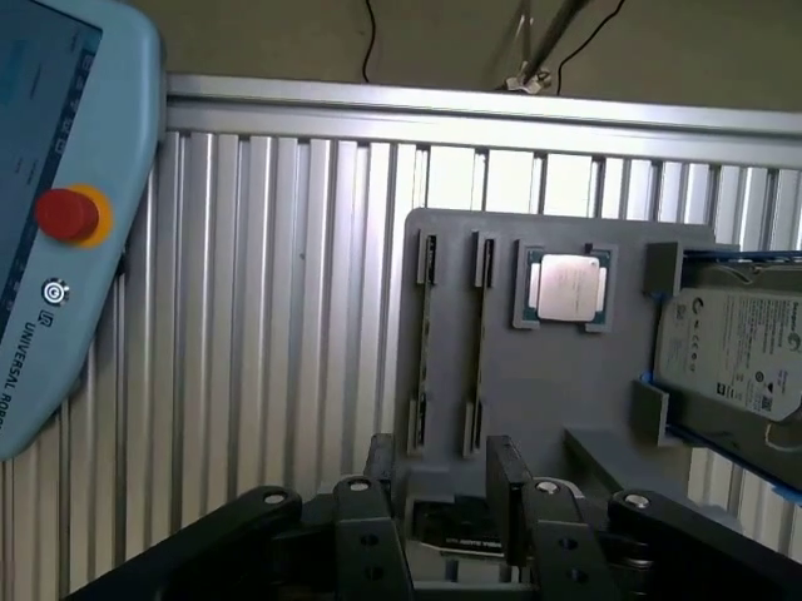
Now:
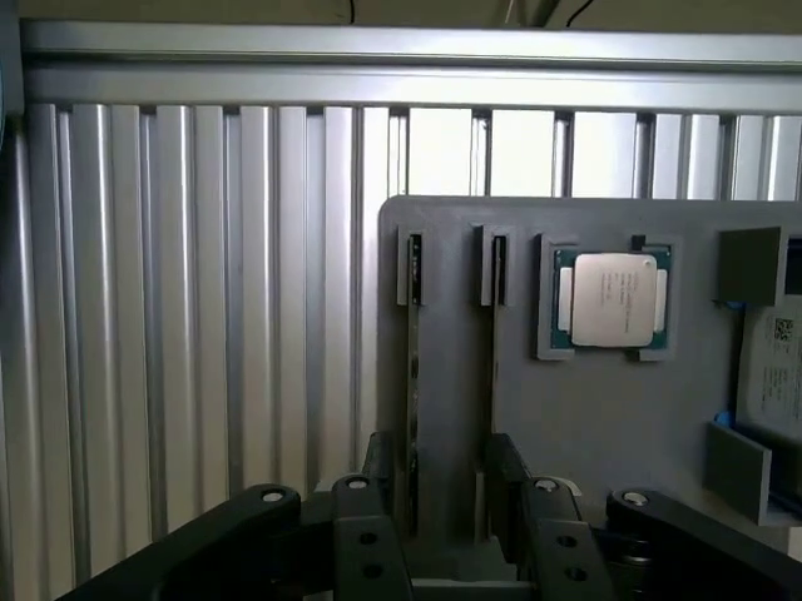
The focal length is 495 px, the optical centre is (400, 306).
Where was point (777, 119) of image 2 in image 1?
[692, 165]
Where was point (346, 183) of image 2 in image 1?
[383, 197]
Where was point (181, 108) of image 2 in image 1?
[267, 138]
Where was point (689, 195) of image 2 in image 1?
[628, 216]
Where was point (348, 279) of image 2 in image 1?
[381, 265]
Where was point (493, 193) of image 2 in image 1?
[487, 209]
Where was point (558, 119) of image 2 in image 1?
[536, 157]
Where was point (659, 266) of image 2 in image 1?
[601, 265]
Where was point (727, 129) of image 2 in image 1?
[657, 170]
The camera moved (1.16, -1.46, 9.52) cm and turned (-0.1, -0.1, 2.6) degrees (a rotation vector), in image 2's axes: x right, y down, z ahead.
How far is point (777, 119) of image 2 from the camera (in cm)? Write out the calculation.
Same point in image 1: (692, 165)
Lens distortion: small
Corrected for the turn = (692, 165) rotated by (0.1, 0.1, -2.6) degrees = (687, 151)
Parallax in x = 687 − 777 = -90 px
Pixels from centre = 687 − 400 = 287 px
Depth = (focal length × move right − pixels from centre × move ahead) / parallax = (495 × 1.16 − 287 × 9.52) / (-90) = (574.2 − 2732.24) / (-90) = -2158.04 / (-90) = 24.0 cm
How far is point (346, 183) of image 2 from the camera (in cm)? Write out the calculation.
Same point in image 1: (383, 197)
Lens distortion: small
Corrected for the turn = (383, 197) rotated by (0.1, 0.1, -2.6) degrees = (379, 197)
Parallax in x = 379 − 346 = 33 px
Pixels from centre = 379 − 400 = -21 px
Depth = (focal length × move right − pixels from centre × move ahead) / parallax = (495 × 1.16 − (-21) × 9.52) / 33 = (574.2 − (-199.92)) / 33 = 774.12 / 33 = 23.5 cm
